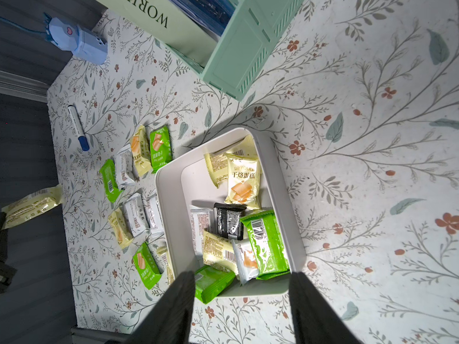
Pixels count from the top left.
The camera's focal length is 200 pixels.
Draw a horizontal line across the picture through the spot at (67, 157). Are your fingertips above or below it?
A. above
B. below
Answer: B.
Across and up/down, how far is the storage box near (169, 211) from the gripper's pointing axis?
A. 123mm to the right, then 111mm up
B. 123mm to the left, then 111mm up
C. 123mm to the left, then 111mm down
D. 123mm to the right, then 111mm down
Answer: C.
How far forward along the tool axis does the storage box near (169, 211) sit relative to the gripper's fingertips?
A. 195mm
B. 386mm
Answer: A.
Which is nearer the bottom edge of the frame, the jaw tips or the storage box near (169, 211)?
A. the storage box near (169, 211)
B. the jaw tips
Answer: B.
